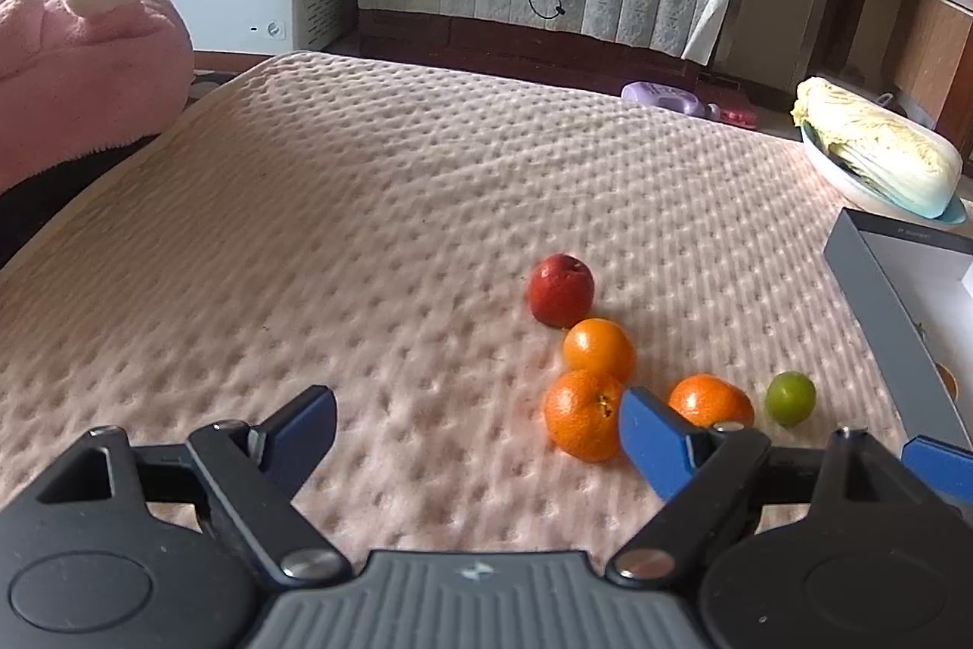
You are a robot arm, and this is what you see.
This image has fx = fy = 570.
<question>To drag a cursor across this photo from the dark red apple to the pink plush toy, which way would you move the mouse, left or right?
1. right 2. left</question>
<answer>2.</answer>
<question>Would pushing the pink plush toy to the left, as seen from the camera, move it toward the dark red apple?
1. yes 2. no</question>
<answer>2.</answer>
